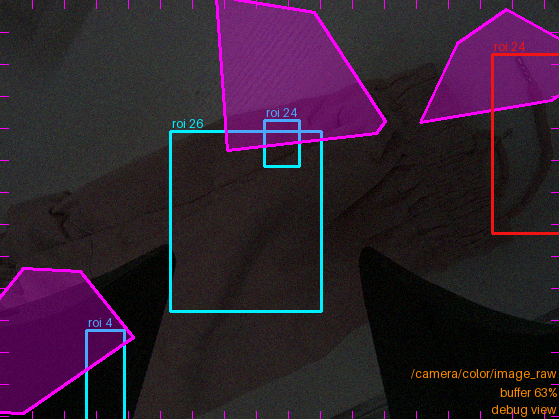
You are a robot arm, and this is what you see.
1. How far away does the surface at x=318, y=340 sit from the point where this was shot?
26.5cm.
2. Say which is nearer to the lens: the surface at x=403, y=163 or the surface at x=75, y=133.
The surface at x=403, y=163.
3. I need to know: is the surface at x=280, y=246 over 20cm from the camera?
Yep.
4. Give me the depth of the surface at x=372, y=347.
30.0cm.
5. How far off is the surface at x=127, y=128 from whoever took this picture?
29.1cm.
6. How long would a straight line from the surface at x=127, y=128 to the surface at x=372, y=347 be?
28.6cm.
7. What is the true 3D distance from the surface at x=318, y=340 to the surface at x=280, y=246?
8.4cm.
